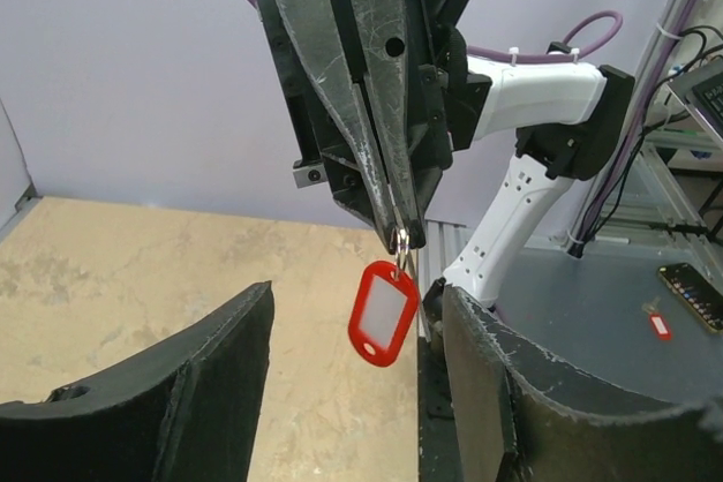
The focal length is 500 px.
The lateral move that lines the hand up with the red plastic tag seen at column 388, row 298 is 0.9 cm right.
The forward offset of the red plastic tag seen at column 388, row 298 from the gripper's fingertips along the tool axis is 0.8 cm.
